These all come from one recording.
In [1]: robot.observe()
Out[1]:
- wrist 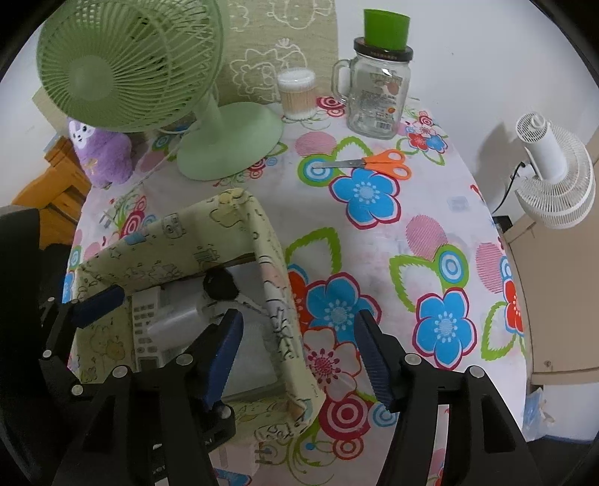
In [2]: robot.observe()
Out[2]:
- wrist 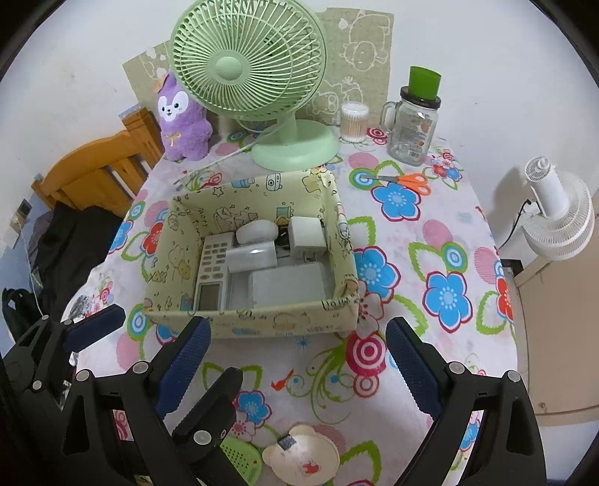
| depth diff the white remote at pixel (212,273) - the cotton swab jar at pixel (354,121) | -10.8 cm. |
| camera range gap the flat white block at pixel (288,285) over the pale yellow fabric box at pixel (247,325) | 5.7 cm. |
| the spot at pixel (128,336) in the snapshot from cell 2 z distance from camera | 26.5 cm. |
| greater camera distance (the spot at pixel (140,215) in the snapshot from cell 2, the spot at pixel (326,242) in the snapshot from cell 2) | The spot at pixel (140,215) in the snapshot from cell 2. |
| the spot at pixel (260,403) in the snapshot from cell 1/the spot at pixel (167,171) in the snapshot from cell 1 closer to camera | The spot at pixel (260,403) in the snapshot from cell 1. |
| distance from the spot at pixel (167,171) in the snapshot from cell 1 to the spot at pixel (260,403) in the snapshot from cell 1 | 35.3 cm. |
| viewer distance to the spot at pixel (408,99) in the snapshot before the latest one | 32.9 cm. |
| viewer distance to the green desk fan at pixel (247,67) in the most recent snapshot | 19.5 cm. |
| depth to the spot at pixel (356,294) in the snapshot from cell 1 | 21.5 cm. |
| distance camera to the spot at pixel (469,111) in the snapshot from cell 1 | 35.1 cm. |
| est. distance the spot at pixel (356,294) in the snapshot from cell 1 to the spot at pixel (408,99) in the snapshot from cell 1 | 38.8 cm. |
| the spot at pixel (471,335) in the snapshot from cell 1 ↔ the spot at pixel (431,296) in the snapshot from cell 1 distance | 6.8 cm. |
